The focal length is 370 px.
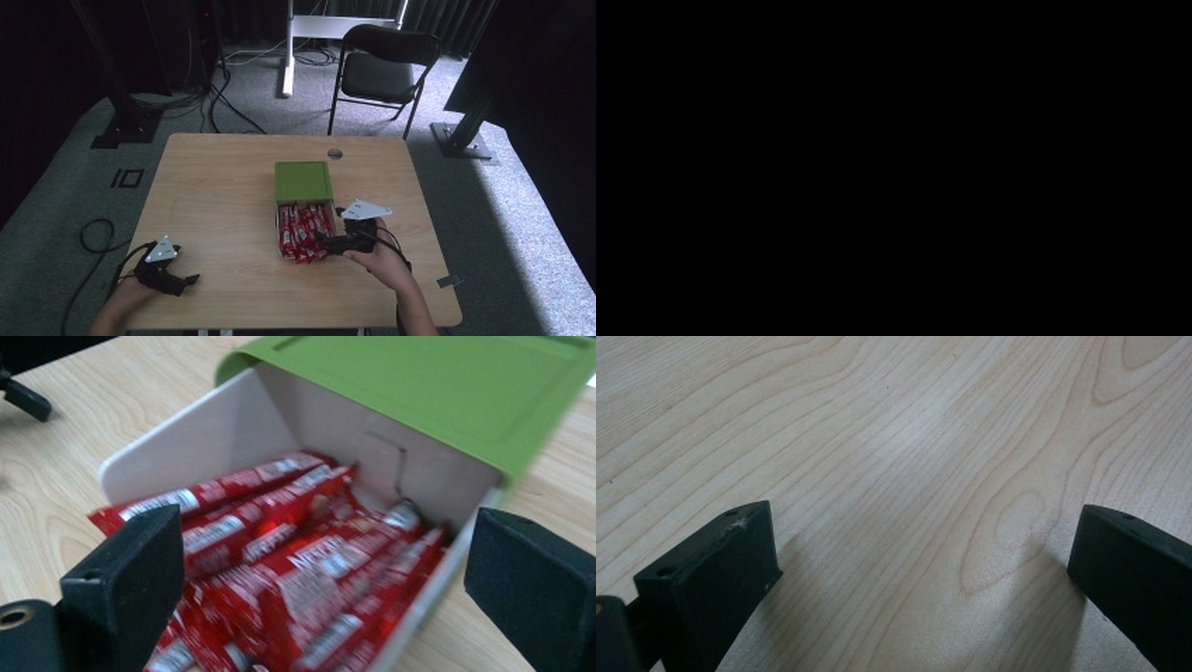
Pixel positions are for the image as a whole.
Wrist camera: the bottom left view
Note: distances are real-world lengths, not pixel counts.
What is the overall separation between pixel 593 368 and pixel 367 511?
13.4 centimetres

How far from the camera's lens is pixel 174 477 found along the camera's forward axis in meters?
0.194

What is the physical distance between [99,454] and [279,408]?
0.199 meters

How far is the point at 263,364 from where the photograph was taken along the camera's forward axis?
0.202m

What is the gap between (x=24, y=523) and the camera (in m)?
0.279

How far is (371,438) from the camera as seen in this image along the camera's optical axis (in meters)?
0.219

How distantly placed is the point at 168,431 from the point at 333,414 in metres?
0.099

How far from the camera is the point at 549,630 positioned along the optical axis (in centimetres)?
7.0

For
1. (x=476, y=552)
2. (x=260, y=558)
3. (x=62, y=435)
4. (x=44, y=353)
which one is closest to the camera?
(x=476, y=552)

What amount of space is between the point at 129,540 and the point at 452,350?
18.3 cm

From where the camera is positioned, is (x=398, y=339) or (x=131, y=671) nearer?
(x=131, y=671)

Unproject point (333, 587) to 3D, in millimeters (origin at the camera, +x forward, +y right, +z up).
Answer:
(151, 15, -34)

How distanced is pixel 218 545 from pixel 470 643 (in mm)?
161

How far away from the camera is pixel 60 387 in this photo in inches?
16.07

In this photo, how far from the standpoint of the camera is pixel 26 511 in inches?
11.33

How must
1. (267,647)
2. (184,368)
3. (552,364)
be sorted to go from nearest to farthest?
1. (267,647)
2. (552,364)
3. (184,368)

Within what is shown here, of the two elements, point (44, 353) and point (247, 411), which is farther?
point (44, 353)

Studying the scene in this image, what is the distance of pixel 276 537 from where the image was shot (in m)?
0.174

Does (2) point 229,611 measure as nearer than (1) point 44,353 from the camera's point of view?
Yes

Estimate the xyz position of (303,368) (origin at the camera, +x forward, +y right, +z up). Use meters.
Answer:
(0.176, 0.002, 0.064)

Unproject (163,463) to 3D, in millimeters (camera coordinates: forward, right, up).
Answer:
(185, -68, 20)

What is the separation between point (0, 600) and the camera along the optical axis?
23.6 cm

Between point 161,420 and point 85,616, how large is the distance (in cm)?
33.6
